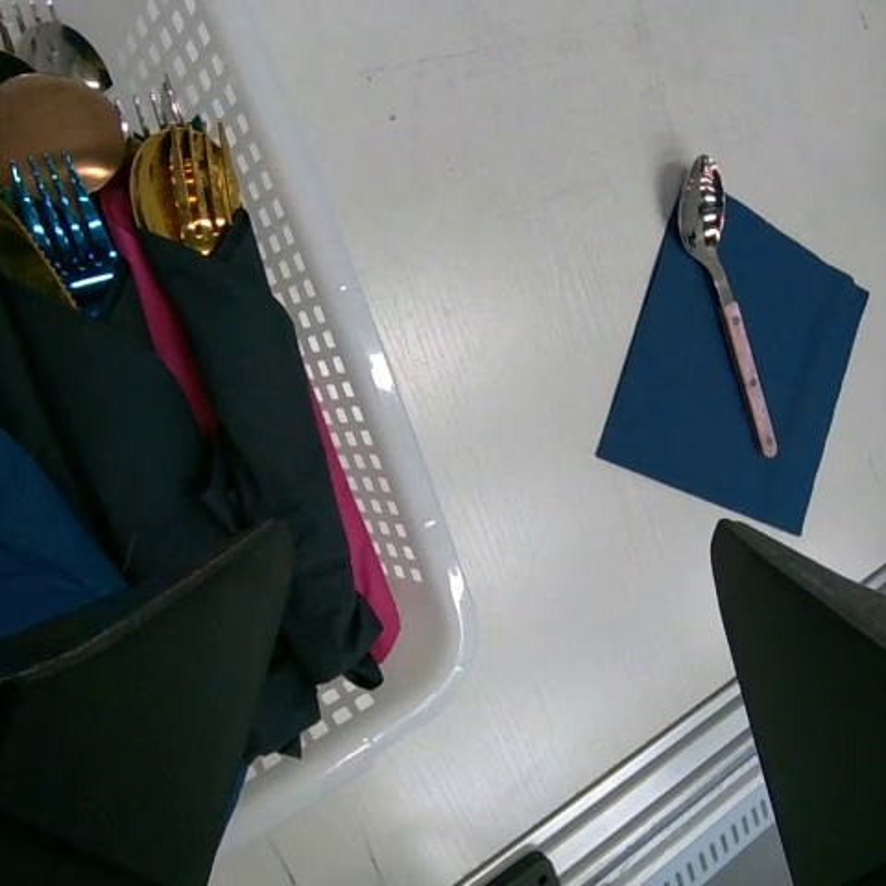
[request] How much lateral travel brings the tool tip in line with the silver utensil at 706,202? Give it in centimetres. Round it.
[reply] right 12
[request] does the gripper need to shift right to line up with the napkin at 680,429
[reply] yes
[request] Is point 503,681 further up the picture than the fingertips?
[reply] no
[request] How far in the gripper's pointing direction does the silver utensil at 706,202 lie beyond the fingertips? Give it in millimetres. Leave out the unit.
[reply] 320
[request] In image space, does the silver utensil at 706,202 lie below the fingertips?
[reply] no
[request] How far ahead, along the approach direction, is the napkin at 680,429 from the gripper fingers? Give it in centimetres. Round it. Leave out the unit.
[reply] 23
